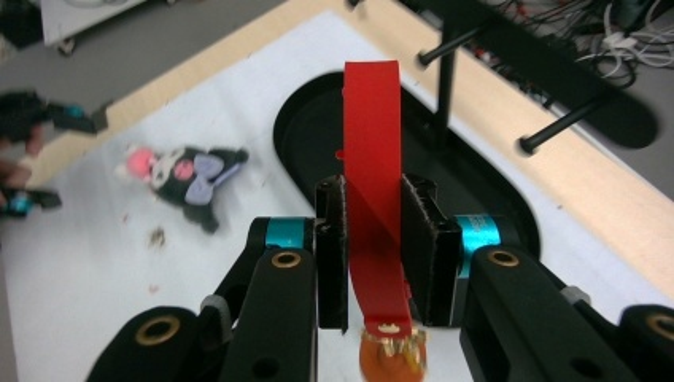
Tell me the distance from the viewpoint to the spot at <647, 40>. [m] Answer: 1.09 m
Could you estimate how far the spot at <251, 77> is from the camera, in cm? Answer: 45 cm
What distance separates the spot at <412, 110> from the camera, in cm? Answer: 38 cm
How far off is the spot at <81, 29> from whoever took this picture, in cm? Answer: 157 cm
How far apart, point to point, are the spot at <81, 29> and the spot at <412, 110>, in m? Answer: 1.84 m
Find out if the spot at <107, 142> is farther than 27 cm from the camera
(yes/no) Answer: yes
